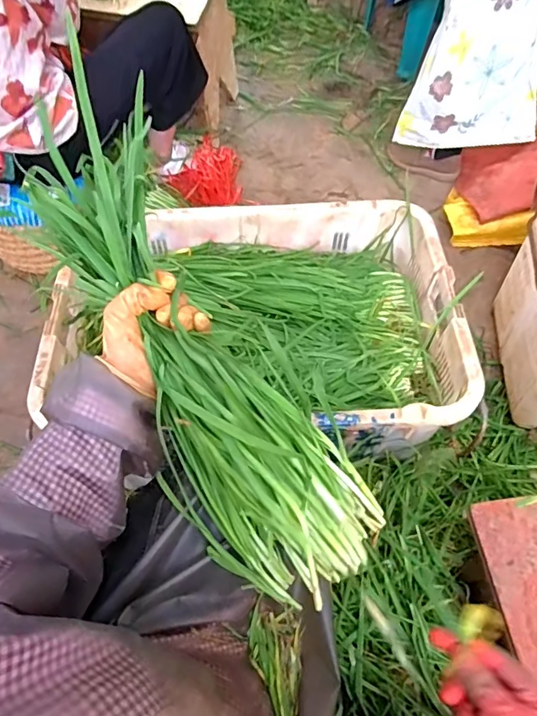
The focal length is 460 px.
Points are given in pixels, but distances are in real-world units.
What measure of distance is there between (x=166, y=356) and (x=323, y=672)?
358 mm

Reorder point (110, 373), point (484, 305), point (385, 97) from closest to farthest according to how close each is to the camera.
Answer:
point (110, 373)
point (484, 305)
point (385, 97)

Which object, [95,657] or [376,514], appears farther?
[376,514]

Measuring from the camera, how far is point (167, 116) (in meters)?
1.218

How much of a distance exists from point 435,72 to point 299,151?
49.0 centimetres

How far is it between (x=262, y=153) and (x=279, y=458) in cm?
141.6

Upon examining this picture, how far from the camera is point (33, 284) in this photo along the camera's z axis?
126.2cm

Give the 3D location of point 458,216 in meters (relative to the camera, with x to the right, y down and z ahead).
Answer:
(0.524, -0.376, 1.359)

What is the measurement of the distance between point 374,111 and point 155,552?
1.727 metres

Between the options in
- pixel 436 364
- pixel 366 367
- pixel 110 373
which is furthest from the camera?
pixel 436 364

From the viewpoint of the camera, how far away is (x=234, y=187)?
1.451 metres

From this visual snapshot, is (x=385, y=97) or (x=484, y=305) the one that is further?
(x=385, y=97)

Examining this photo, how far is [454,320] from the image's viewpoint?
2.509ft

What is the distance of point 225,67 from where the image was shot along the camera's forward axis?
61.63 inches

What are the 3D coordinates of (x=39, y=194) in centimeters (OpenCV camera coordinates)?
(-20.9, -14.4, 43.1)

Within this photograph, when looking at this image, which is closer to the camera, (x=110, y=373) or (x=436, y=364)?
(x=110, y=373)

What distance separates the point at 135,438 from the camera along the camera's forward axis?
1.300 feet

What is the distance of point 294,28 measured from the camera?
198.2cm

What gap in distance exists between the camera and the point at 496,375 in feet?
3.917

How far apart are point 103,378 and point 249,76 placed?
1.754m

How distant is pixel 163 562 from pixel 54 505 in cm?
12.7

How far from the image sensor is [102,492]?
395 mm

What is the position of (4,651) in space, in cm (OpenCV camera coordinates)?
(-12.9, 14.3, 20.1)
